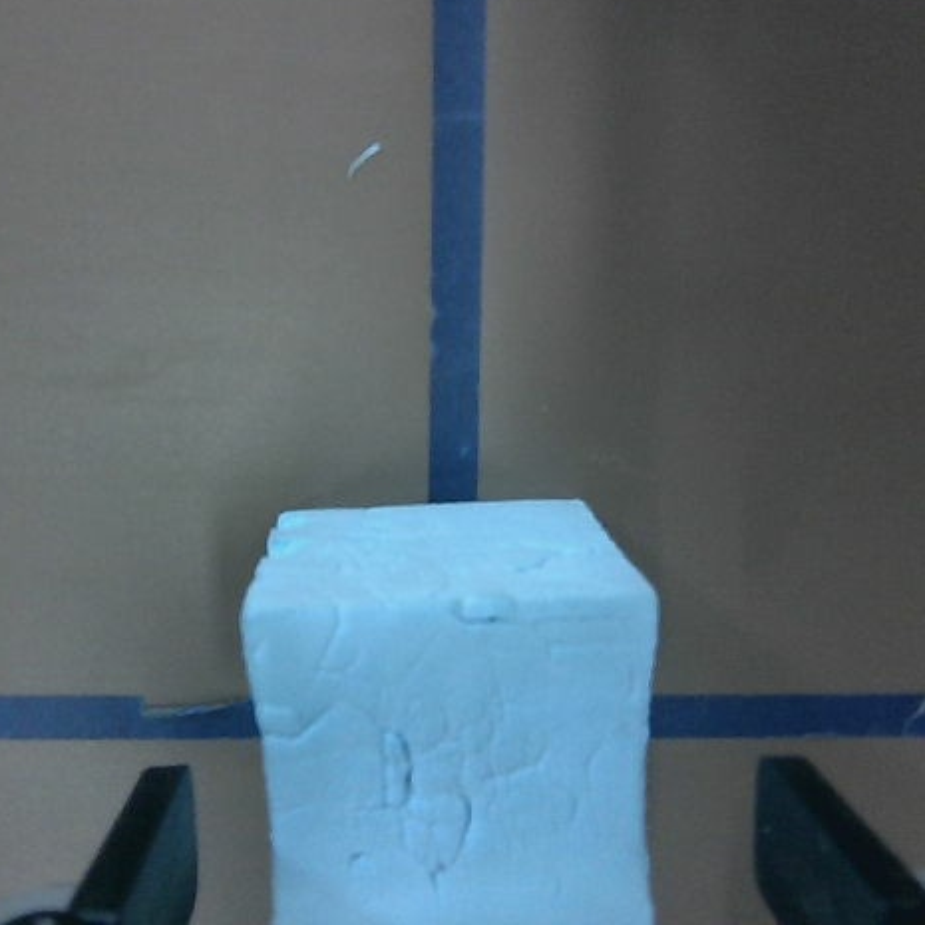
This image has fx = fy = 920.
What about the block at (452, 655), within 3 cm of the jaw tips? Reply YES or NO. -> NO
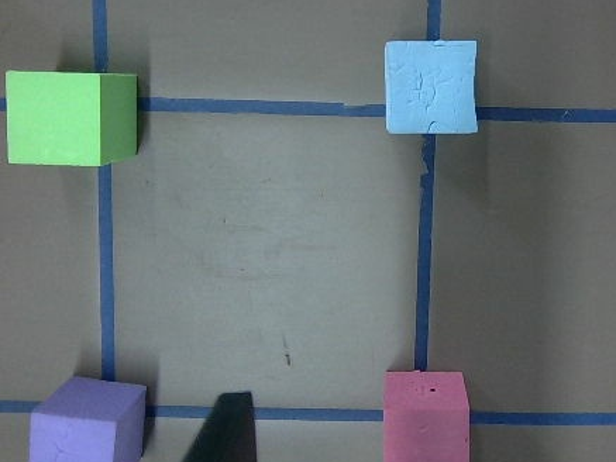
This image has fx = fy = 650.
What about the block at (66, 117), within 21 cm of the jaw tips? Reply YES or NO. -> NO
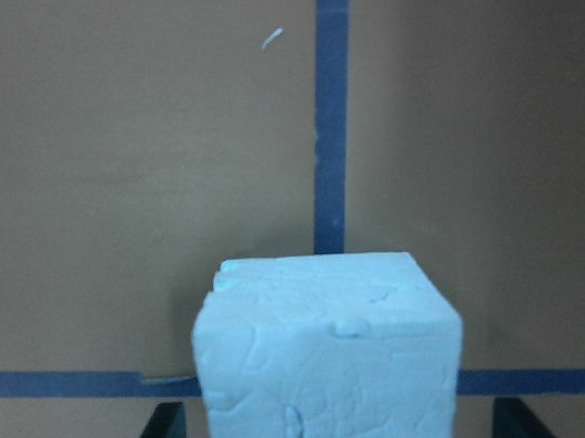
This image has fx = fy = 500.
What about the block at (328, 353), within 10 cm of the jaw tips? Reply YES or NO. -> YES
